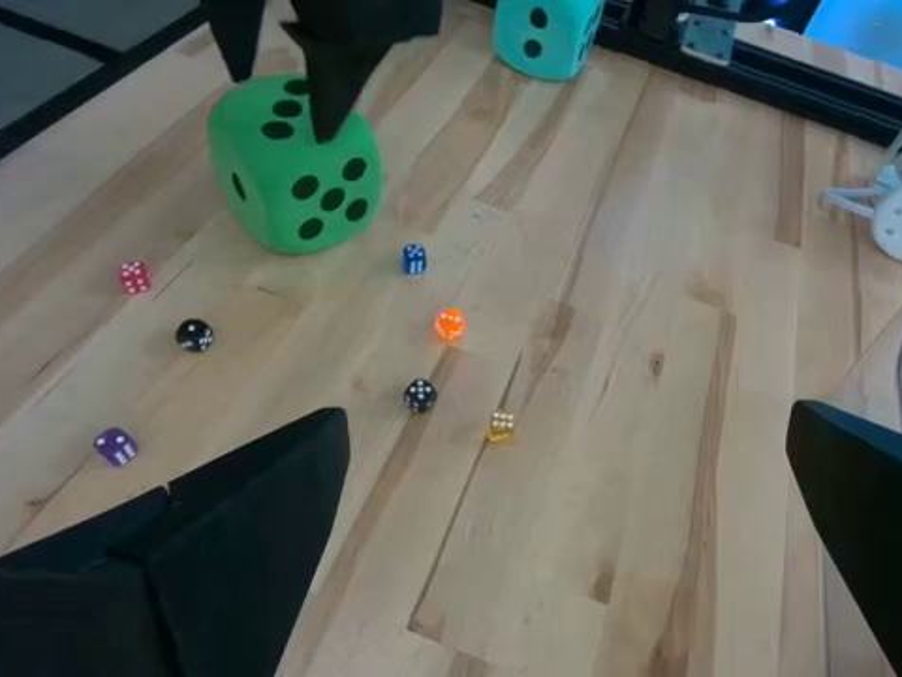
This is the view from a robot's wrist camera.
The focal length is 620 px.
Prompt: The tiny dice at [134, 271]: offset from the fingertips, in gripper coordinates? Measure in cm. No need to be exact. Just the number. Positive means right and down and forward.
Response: -23, 3, 24

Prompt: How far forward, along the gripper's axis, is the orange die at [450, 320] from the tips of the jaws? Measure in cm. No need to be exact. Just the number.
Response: 25

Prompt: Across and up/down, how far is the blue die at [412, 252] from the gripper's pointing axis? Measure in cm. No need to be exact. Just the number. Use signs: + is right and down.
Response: -8, 3

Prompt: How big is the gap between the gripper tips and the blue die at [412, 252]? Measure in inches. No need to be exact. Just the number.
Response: 12

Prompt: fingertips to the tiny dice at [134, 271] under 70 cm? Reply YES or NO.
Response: YES

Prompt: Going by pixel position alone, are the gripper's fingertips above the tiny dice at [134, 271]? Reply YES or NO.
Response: NO

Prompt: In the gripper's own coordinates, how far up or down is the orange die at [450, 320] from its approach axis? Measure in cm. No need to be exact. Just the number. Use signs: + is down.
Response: 7

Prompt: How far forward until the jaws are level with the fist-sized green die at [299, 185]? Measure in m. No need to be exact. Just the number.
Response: 0.26

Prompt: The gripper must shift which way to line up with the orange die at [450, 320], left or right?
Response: left

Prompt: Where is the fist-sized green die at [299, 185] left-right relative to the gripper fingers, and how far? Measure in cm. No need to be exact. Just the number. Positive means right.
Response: -14

